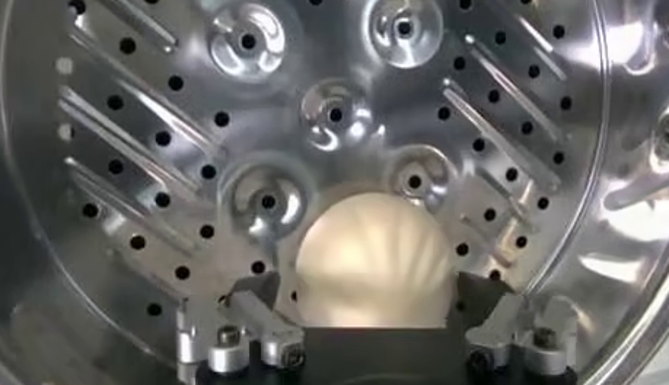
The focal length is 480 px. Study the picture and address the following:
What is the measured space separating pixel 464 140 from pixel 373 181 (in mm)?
49

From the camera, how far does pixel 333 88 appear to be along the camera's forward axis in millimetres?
217

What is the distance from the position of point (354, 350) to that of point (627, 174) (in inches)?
6.35

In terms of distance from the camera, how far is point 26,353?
164 millimetres

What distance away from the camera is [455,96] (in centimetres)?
22.7

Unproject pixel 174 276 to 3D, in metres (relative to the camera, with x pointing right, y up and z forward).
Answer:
(-0.073, -0.038, 0.222)

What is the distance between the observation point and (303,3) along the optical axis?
20.7cm

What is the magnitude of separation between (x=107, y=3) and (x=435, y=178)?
164mm

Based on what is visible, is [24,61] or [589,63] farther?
[589,63]

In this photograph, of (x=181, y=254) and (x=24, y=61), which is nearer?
(x=24, y=61)

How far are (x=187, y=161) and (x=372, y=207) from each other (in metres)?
0.088

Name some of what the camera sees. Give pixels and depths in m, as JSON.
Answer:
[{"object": "bun", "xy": [373, 261], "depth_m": 0.221}]

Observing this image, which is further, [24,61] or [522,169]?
[522,169]

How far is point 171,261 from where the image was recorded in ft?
0.714

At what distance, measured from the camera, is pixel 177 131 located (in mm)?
209

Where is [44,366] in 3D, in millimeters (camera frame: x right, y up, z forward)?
(-98, -59, 166)

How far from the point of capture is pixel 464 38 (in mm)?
222

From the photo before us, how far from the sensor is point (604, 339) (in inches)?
7.56
